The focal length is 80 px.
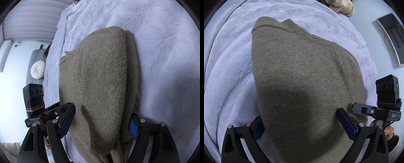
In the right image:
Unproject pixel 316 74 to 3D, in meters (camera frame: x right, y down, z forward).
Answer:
(0.016, -0.016, 0.108)

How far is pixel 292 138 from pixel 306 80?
0.239 ft

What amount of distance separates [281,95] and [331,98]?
75 millimetres

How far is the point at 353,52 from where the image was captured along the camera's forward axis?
0.714 feet

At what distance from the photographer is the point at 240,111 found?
0.252 feet

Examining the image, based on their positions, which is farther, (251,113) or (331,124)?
(331,124)

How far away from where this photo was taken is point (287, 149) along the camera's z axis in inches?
2.63

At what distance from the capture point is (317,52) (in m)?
0.122

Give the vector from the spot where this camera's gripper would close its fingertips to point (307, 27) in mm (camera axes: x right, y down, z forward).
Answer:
(8, -170, 14)

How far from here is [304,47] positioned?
11.2 centimetres

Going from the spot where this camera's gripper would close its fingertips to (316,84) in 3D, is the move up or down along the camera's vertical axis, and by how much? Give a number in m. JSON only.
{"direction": "up", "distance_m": 0.036}

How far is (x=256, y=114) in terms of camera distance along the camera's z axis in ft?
0.287

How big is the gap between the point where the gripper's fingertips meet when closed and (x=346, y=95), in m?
0.082

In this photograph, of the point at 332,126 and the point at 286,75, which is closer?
the point at 286,75

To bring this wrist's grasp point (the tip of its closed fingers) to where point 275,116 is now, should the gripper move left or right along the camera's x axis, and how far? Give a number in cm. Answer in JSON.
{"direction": "left", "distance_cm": 3.0}

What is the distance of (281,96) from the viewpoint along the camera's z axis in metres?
0.077

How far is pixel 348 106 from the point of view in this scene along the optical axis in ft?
0.432

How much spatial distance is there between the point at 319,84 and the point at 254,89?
0.094m

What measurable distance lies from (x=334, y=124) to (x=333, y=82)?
0.234 feet

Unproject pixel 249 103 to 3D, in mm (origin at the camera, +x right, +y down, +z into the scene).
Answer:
(-76, 26, 85)

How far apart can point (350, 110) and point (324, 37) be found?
183 mm

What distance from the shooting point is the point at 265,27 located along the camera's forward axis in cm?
7.9

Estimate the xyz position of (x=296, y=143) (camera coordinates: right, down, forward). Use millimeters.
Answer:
(-10, 70, 74)

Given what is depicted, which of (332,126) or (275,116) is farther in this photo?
(332,126)

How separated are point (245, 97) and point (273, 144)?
0.072m
